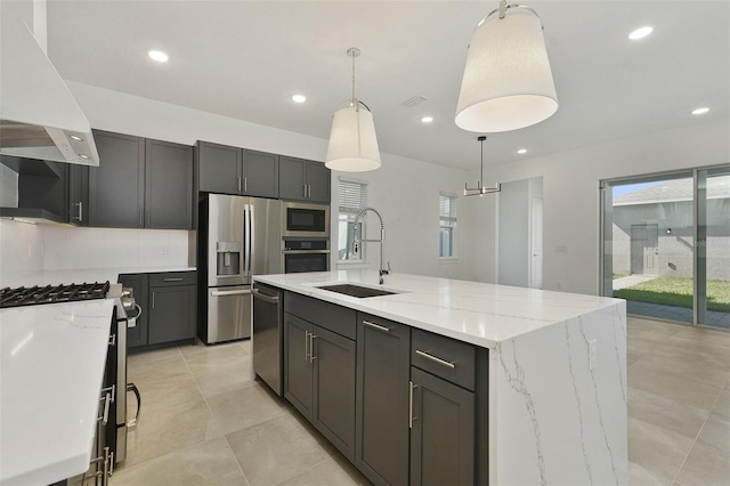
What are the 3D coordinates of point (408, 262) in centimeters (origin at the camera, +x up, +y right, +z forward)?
(-39, 86, 635)

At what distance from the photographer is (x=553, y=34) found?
2574mm

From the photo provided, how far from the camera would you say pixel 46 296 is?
5.33 feet

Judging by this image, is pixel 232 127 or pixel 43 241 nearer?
pixel 43 241

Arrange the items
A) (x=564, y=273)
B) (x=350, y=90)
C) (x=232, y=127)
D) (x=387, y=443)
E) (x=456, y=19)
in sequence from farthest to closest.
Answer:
1. (x=564, y=273)
2. (x=232, y=127)
3. (x=350, y=90)
4. (x=456, y=19)
5. (x=387, y=443)

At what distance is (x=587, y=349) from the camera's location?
1393mm

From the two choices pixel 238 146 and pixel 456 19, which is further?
pixel 238 146

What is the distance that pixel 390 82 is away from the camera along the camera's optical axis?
334 cm

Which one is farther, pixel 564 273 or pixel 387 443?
pixel 564 273

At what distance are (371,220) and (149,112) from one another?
3531 millimetres

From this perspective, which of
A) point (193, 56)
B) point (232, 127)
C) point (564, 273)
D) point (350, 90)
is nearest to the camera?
point (193, 56)

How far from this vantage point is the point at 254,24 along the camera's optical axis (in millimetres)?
2469

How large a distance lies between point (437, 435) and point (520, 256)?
7042mm

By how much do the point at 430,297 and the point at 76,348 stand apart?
4.81 ft

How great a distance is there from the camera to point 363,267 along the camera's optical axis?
5648 mm

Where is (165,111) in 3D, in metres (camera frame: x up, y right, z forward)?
(1.57, -2.38, 3.88)

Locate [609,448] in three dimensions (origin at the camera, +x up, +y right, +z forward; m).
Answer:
(-0.97, 1.15, 1.53)

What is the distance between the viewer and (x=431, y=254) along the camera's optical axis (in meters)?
6.73

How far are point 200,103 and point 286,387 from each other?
341 centimetres

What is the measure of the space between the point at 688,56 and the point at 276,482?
4.54 meters

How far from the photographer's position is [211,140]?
4195 mm

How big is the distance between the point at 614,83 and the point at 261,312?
4116 mm

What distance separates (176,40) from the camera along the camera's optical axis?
2.67m
